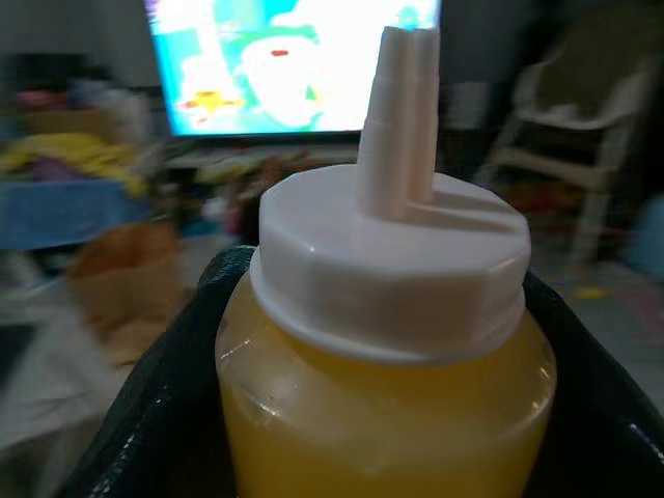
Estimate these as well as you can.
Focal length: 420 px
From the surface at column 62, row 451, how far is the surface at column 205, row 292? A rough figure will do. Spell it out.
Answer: one hundred eight centimetres
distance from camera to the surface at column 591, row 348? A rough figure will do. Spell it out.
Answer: seven centimetres
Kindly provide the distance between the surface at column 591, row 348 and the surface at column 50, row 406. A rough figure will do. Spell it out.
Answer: one hundred eighteen centimetres
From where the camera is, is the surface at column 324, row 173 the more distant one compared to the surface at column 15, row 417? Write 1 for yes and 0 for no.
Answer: 0
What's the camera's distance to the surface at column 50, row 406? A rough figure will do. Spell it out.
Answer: ninety-six centimetres
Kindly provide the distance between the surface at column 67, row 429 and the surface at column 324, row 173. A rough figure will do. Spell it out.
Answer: one hundred eleven centimetres
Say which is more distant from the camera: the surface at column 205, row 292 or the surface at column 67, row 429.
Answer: the surface at column 67, row 429
